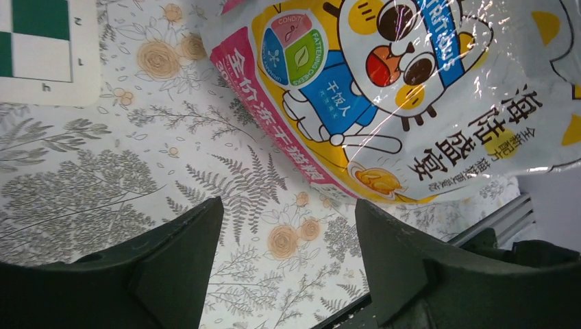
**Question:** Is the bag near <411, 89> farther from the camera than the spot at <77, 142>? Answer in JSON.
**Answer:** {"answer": false}

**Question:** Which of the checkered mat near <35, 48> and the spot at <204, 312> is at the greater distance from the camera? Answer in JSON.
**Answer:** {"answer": "spot at <204, 312>"}

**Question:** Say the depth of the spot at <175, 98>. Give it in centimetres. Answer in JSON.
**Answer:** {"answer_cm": 30.0}

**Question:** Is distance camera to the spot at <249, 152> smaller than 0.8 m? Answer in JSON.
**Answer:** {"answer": true}

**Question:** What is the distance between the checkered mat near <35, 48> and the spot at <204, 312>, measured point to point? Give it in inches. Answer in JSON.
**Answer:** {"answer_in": 11.1}

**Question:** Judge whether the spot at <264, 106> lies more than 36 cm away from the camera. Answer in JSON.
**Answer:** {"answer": false}

